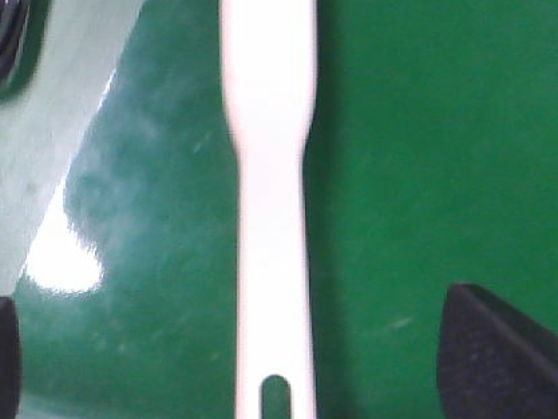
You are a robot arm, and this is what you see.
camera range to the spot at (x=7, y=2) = 29.1 centimeters
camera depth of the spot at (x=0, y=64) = 29.5 centimeters
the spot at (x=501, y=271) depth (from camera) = 30.9 centimeters
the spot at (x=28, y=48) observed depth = 30.8 centimeters
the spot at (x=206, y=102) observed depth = 31.0 centimeters
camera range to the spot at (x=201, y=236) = 29.8 centimeters
